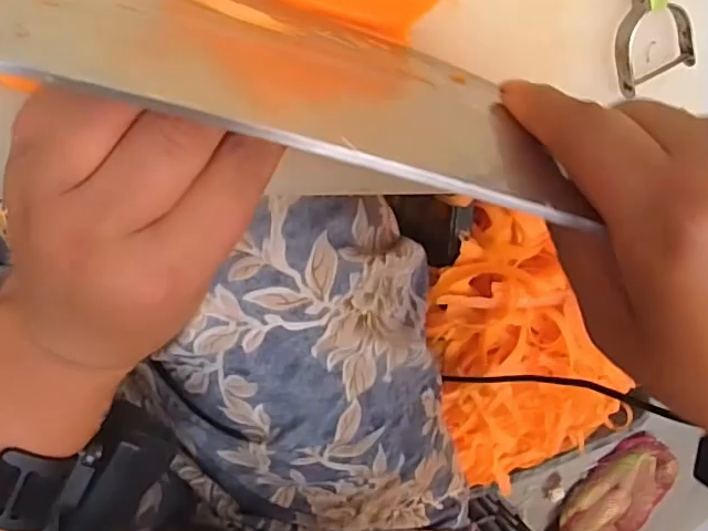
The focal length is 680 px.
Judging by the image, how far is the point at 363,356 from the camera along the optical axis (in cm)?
31.5

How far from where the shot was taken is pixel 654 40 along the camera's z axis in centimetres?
32.1

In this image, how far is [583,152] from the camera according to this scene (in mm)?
168

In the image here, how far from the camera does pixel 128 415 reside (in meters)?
0.272

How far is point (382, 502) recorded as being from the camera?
1.260 ft

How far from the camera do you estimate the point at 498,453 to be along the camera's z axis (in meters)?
0.659

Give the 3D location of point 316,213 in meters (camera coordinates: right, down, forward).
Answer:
(-0.016, -0.022, 0.290)

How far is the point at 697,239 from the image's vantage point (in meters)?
0.140

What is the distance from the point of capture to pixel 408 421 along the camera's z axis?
1.229ft

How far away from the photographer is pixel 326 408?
31.2cm
